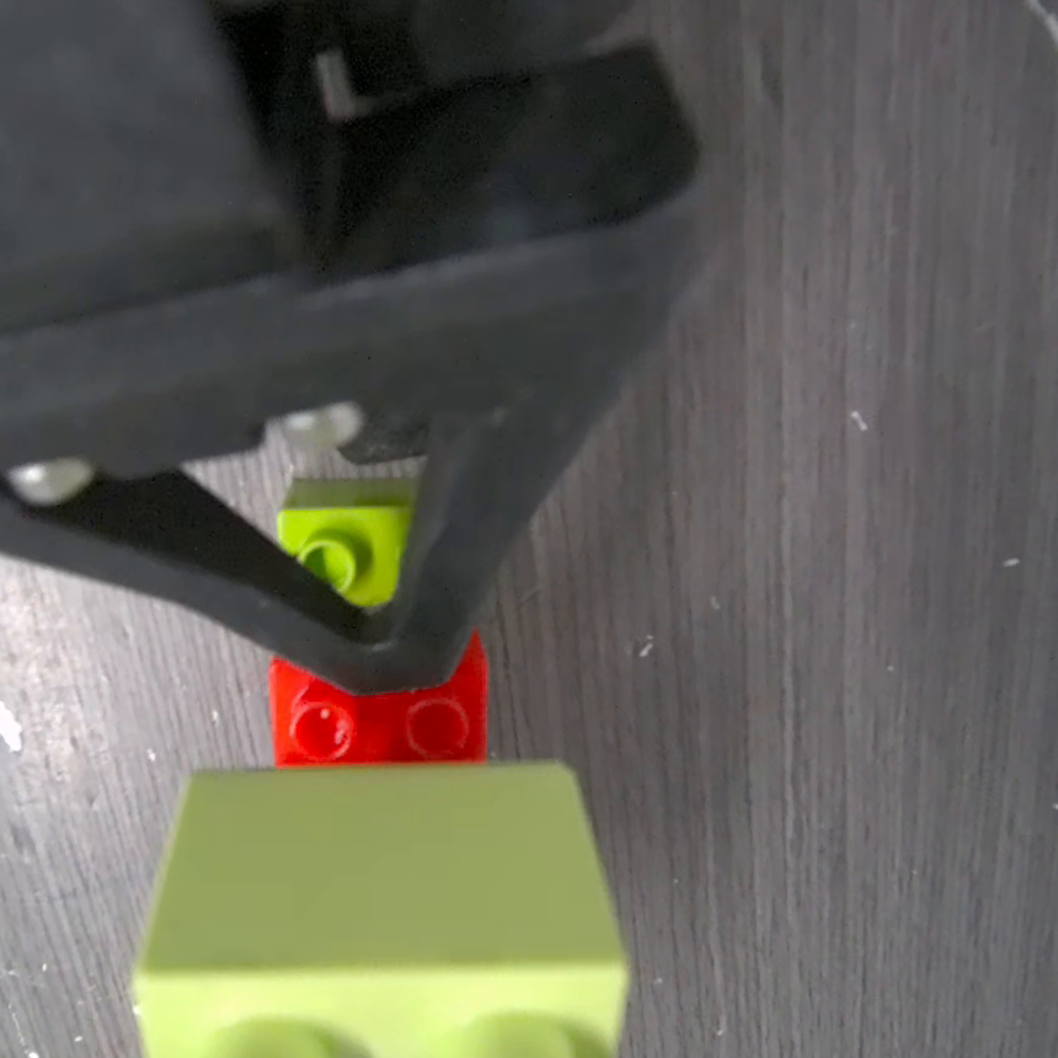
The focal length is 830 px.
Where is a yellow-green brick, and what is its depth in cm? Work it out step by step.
Location: (380, 984)
Endpoints: (142, 1029), (619, 1029)
Size in the image = 619 - 142 = 477 px
True size ≈ 3.2 cm
Depth = focal length * true size / size in the image = 830 * 3.2 / 477 = 5.6 cm
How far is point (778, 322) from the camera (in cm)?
14.4
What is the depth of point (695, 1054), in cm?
19.2
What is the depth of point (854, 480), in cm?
15.2
